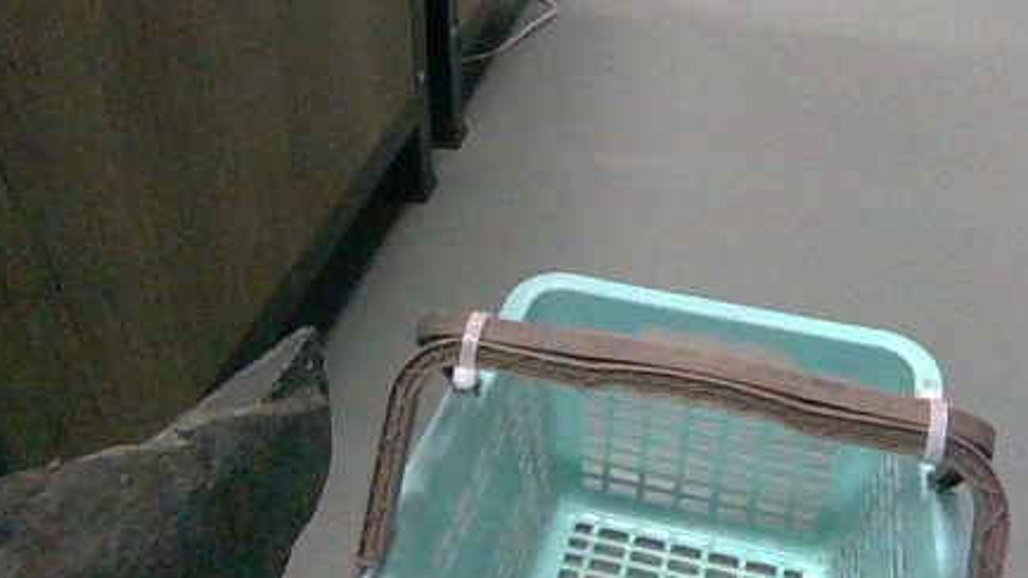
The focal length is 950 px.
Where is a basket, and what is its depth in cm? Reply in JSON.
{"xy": [676, 517], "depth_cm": 71.1}
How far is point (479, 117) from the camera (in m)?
1.28
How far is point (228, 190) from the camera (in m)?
0.65
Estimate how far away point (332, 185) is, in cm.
84.0
